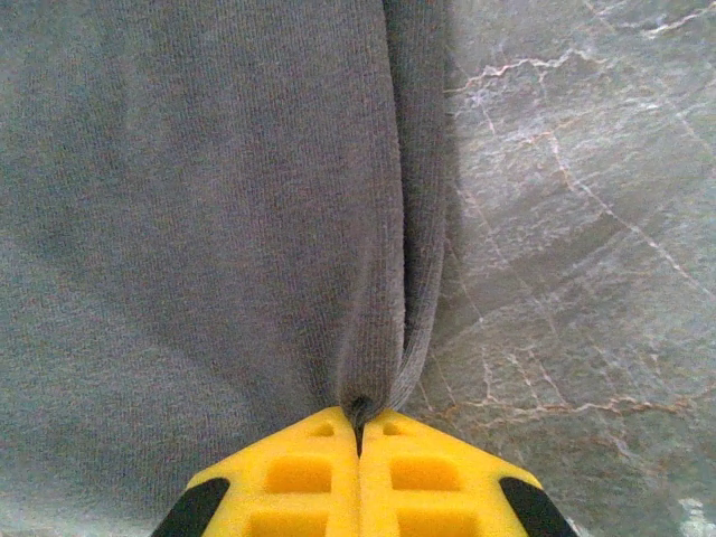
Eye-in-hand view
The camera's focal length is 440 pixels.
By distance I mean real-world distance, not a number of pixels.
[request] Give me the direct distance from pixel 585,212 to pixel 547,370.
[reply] About 0.033 m.
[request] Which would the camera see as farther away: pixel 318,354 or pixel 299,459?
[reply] Pixel 318,354.
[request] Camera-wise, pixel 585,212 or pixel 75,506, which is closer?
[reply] Pixel 585,212.
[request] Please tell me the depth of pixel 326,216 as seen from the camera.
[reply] About 0.101 m.
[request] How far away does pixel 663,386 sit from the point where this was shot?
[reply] About 0.082 m.
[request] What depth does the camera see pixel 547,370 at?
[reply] About 0.090 m.
